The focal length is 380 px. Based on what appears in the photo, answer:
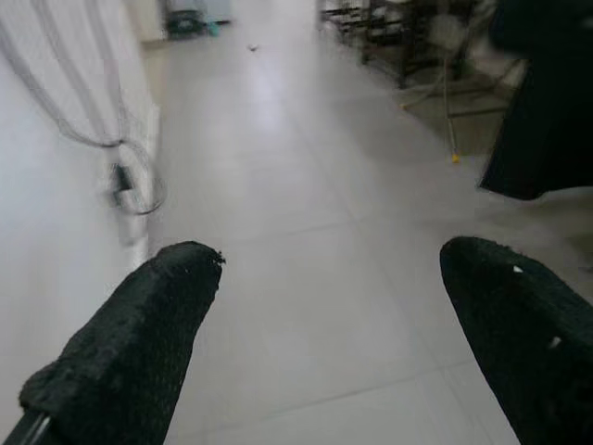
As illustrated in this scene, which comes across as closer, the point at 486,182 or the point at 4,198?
the point at 4,198

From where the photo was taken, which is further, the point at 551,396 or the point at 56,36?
the point at 56,36

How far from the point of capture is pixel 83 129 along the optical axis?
2.672ft

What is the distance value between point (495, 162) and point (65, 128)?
40.30 inches

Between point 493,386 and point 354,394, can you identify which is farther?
point 354,394

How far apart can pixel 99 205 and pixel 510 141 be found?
1007 millimetres

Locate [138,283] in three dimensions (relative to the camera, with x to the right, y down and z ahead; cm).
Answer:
(-3.2, 1.2, 7.3)

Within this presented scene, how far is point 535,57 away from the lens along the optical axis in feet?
2.80

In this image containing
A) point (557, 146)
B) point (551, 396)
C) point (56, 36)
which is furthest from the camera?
point (557, 146)

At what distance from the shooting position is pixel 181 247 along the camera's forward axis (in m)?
0.09

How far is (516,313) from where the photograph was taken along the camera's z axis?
0.235 ft

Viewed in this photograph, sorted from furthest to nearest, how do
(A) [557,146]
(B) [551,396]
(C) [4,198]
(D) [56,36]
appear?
1. (A) [557,146]
2. (D) [56,36]
3. (C) [4,198]
4. (B) [551,396]

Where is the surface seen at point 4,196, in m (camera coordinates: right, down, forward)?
(-0.388, -0.036, 0.489)

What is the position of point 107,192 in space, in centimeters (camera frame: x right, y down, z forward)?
(-46.4, -7.5, 89.8)

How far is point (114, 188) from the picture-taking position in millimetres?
954

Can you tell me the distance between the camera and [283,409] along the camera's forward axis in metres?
0.82

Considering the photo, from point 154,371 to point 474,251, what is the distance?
7.4 cm

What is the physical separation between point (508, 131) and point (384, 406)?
732mm

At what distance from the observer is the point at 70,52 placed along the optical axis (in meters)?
0.81

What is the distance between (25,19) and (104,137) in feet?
1.12

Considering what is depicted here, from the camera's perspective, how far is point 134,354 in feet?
0.20

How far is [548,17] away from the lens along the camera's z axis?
32.37 inches

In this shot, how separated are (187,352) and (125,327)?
0.03m
